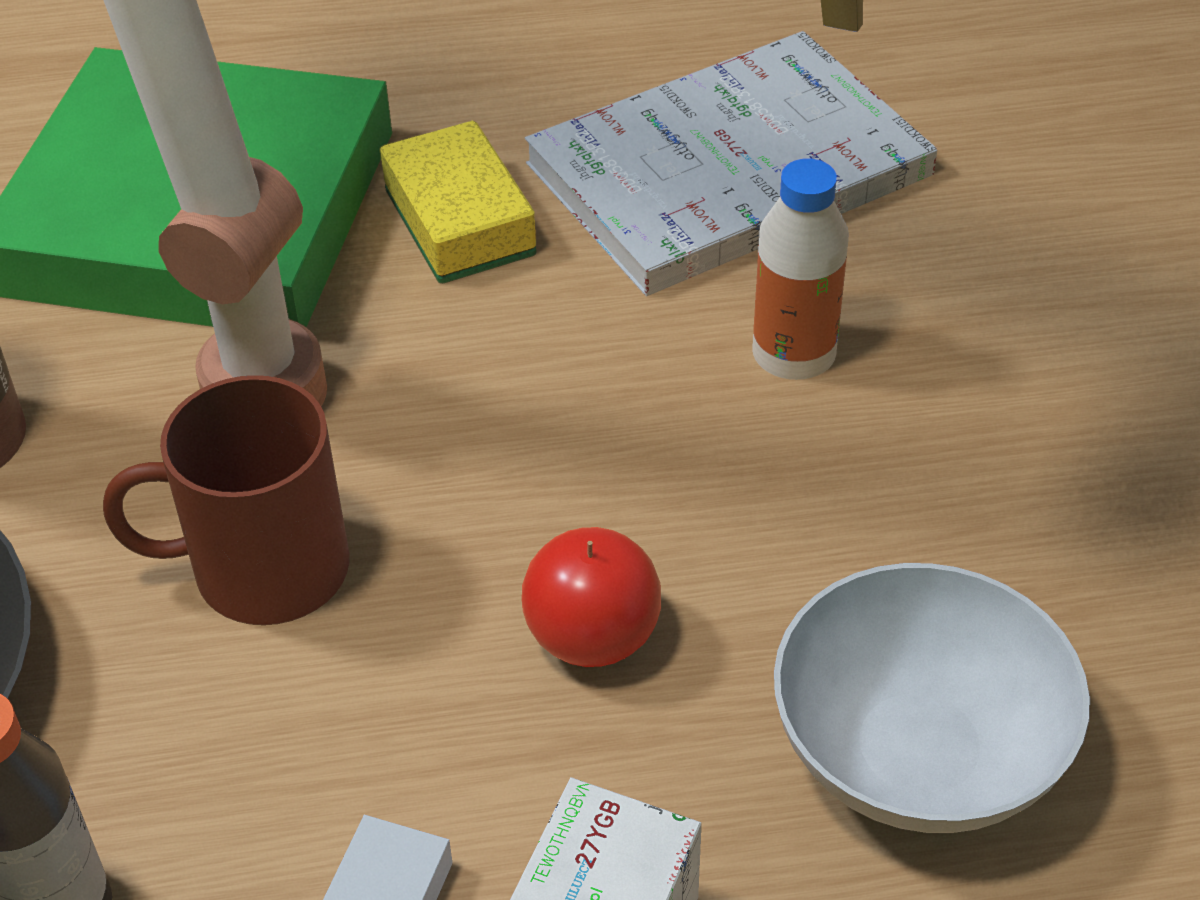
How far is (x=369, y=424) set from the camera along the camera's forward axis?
110.6cm

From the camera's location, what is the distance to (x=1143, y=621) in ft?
3.292

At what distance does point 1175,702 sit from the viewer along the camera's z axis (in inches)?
38.16

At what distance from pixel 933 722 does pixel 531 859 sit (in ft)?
0.767

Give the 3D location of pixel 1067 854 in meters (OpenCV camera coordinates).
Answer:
(0.221, 0.191, 0.912)

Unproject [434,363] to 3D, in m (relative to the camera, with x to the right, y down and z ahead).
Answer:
(-0.098, -0.051, 1.139)

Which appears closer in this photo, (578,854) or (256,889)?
(578,854)

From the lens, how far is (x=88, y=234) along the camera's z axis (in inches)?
45.44

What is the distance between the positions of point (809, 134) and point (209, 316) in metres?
0.399

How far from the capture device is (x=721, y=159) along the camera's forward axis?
1.228 metres

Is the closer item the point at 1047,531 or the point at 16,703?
the point at 16,703

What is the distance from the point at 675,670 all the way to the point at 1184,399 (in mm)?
352

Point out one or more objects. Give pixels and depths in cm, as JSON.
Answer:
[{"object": "bowl", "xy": [930, 696], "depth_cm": 96.9}, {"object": "book", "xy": [722, 157], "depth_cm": 122.9}]

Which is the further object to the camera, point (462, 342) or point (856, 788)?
point (462, 342)

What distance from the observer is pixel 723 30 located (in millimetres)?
1357

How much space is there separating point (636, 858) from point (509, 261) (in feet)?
1.535

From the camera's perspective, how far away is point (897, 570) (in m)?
0.962

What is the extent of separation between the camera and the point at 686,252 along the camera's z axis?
1169 millimetres
